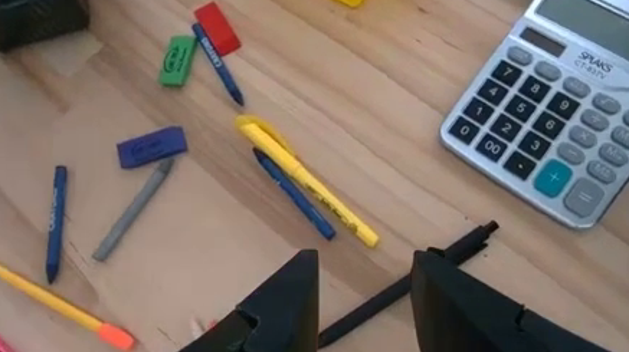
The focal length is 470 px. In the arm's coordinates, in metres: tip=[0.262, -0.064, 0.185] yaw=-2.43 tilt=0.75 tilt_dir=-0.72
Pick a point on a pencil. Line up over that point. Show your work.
Pencil: at (29, 290)
Spot straight below the gripper: (381, 336)
Error right in the image ≈ -0.237 m
Error up in the image ≈ 0.029 m
Image right, in the arm's axes = (cos(yaw), sin(yaw)) = (cos(-2.43), sin(-2.43)) = (-0.757, -0.653)
Image up, in the arm's axes = (-sin(yaw), cos(yaw)) = (0.653, -0.757)
Move = error right * image right + error up * image up = -0.237 * (-0.757, -0.653) + 0.029 * (0.653, -0.757) = (0.198, 0.133) m
Target = tip + move = (0.262, -0.064) + (0.198, 0.133) = (0.460, 0.069) m
Length of the move = sqrt(0.198^2 + 0.133^2) = 0.239 m
Lined up already (within 0.02 m)? 0.239 >= 0.02, so no
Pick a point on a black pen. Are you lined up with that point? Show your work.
Black pen: at (377, 302)
Spot straight below the gripper: (381, 336)
Error right in the image ≈ -0.001 m
Error up in the image ≈ 0.021 m
Image right, in the arm's axes = (cos(yaw), sin(yaw)) = (cos(-2.43), sin(-2.43)) = (-0.757, -0.653)
Image up, in the arm's axes = (-sin(yaw), cos(yaw)) = (0.653, -0.757)
Move = error right * image right + error up * image up = -0.001 * (-0.757, -0.653) + 0.021 * (0.653, -0.757) = (0.014, -0.015) m
Target = tip + move = (0.262, -0.064) + (0.014, -0.015) = (0.276, -0.079) m
Length of the move = sqrt(0.014^2 + (-0.015)^2) = 0.021 m
Lined up (within 0.02 m)? 0.021 >= 0.02, so no
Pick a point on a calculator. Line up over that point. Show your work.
Calculator: at (582, 99)
Spot straight below the gripper: (381, 336)
Error right in the image ≈ 0.141 m
Error up in the image ≈ 0.151 m
Image right, in the arm's axes = (cos(yaw), sin(yaw)) = (cos(-2.43), sin(-2.43)) = (-0.757, -0.653)
Image up, in the arm's axes = (-sin(yaw), cos(yaw)) = (0.653, -0.757)
Move = error right * image right + error up * image up = 0.141 * (-0.757, -0.653) + 0.151 * (0.653, -0.757) = (-0.008, -0.206) m
Target = tip + move = (0.262, -0.064) + (-0.008, -0.206) = (0.254, -0.270) m
Length of the move = sqrt((-0.008)^2 + (-0.206)^2) = 0.206 m
Lined up already (within 0.02 m)? 0.206 >= 0.02, so no
